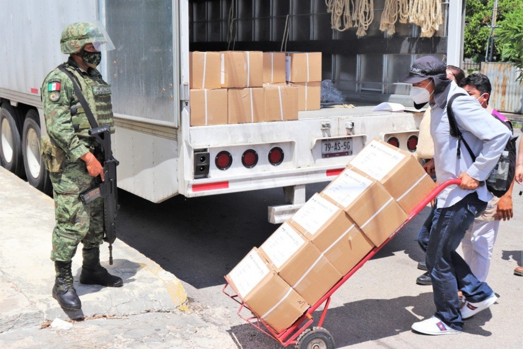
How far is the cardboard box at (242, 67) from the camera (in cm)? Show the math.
Edges: (224, 69), (263, 69)
True size ≈ 30.4 cm
Size in the image = 263 − 224 = 39 px
Focal length ≈ 660 px
Depth = focal length × true size / size in the image = 660 × 30.4 / 39 = 514.5 cm
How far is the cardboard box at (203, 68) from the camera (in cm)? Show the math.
Edges: (205, 52), (205, 88)
True size ≈ 27.2 cm
Size in the image = 88 − 52 = 36 px
Depth = focal length × true size / size in the image = 660 × 27.2 / 36 = 498.7 cm
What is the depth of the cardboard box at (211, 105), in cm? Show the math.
Edges: (189, 107), (227, 107)
True size ≈ 28.1 cm
Size in the image = 227 − 189 = 38 px
Depth = focal length × true size / size in the image = 660 × 28.1 / 38 = 488.1 cm
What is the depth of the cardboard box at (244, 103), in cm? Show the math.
Edges: (227, 104), (264, 104)
True size ≈ 28.8 cm
Size in the image = 264 − 227 = 37 px
Depth = focal length × true size / size in the image = 660 × 28.8 / 37 = 513.7 cm
